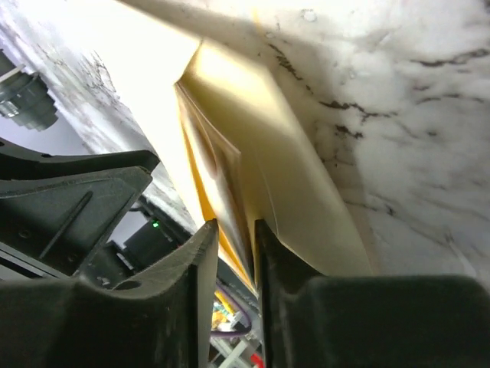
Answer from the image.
distance from fingertips to the letter near (x=216, y=169) in centimeters? Answer: Roughly 4.4 cm
